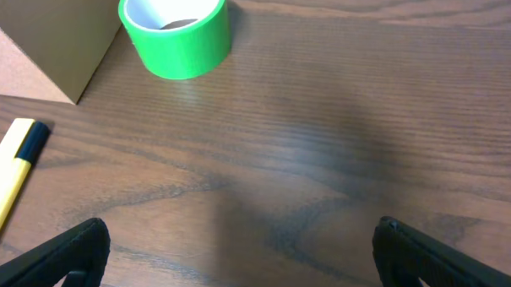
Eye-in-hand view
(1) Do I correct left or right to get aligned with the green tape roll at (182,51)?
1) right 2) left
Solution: 2) left
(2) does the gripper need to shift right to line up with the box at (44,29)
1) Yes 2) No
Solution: 2) No
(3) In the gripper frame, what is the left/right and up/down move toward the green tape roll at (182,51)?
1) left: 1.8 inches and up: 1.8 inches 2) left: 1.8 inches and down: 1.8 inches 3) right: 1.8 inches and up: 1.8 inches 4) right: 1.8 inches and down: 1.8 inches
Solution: 1) left: 1.8 inches and up: 1.8 inches
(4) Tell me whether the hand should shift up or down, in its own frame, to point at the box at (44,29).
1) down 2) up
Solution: 2) up
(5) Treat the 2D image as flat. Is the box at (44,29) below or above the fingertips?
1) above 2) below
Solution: 1) above
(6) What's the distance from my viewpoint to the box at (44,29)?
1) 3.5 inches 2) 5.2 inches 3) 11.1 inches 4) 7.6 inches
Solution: 4) 7.6 inches
